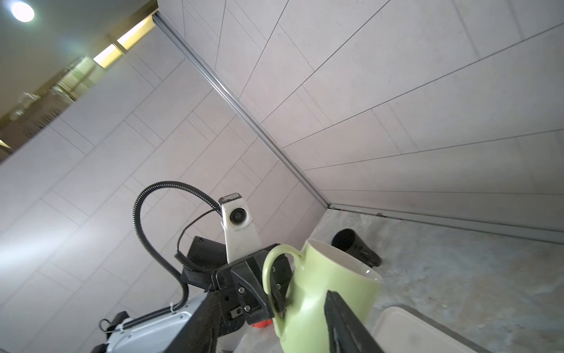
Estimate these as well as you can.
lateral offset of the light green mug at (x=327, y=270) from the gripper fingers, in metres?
0.049 right
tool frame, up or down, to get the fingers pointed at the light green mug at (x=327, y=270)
down
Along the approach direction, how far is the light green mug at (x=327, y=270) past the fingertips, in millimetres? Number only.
68
